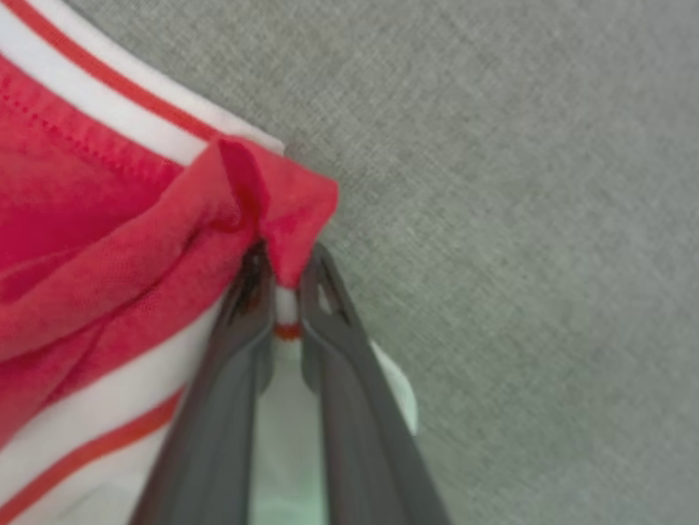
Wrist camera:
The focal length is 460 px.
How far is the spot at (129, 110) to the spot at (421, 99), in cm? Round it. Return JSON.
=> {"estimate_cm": 6}
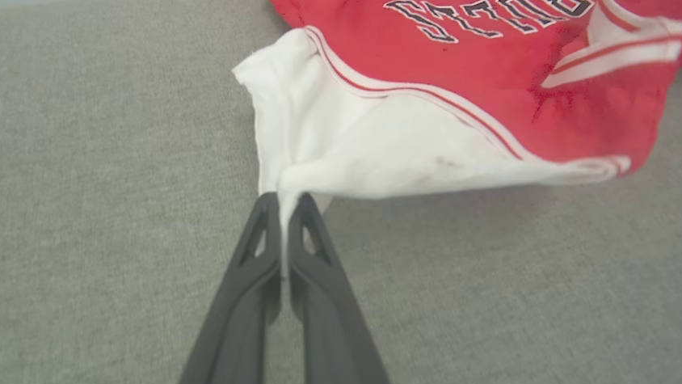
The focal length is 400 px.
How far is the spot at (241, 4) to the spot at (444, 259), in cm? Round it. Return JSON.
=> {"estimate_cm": 24}
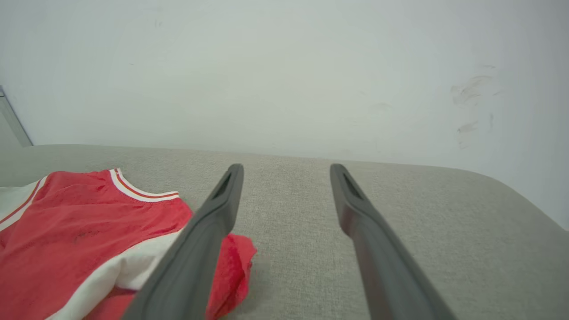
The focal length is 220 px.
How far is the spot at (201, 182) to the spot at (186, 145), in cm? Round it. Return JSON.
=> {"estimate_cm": 37}
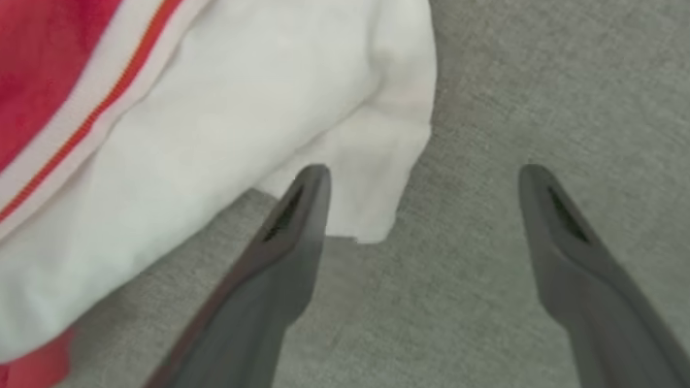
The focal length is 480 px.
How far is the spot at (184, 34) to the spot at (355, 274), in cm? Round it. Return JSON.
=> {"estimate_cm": 8}
